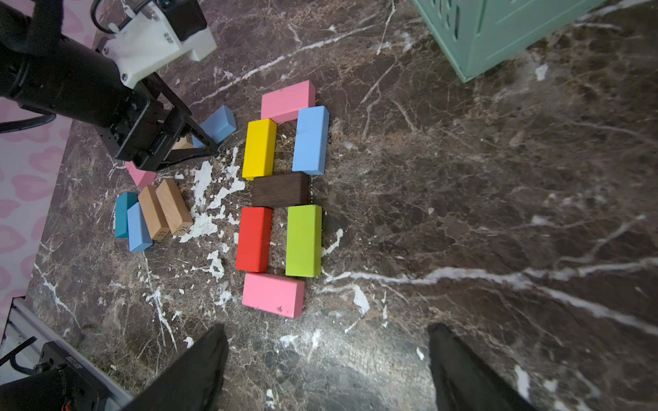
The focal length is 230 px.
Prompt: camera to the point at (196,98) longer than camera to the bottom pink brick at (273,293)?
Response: Yes

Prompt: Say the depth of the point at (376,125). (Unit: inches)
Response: Roughly 8.3 in

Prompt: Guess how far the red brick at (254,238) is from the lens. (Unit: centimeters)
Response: Roughly 23.3 cm

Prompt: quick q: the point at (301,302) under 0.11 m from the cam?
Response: No

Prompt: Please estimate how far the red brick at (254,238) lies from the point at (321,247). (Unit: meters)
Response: Roughly 0.070 m

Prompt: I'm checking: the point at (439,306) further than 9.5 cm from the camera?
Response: Yes

